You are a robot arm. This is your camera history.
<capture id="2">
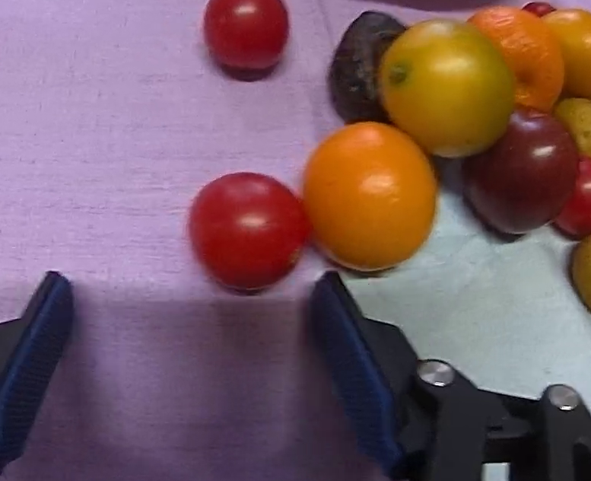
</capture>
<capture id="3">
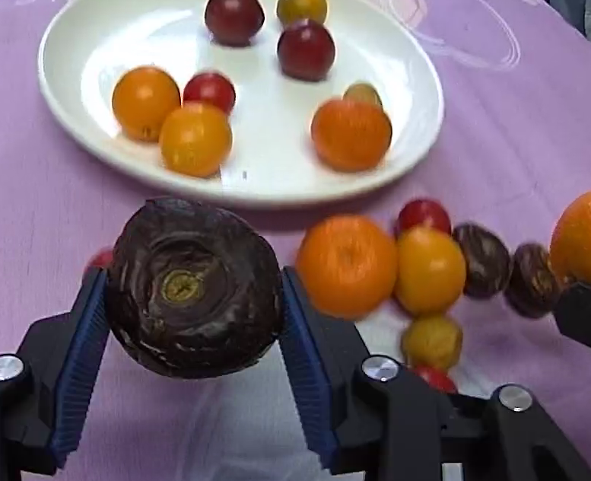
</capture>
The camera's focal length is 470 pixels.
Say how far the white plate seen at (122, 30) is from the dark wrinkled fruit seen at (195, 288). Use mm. 261
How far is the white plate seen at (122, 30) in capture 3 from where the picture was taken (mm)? 289
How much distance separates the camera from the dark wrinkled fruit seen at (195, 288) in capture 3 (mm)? 106
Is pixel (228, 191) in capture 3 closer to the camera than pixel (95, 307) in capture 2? no
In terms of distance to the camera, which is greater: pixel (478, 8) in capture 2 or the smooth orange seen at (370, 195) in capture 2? pixel (478, 8) in capture 2
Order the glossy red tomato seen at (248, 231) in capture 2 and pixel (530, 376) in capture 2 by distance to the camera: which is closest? glossy red tomato seen at (248, 231) in capture 2
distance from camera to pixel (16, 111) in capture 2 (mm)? 133
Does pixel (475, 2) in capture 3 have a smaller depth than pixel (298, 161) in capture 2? no
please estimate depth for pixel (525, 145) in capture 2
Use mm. 126
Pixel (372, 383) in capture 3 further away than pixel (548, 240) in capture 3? no
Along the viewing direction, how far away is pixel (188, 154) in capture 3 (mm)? 211
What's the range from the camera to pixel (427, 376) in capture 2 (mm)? 84
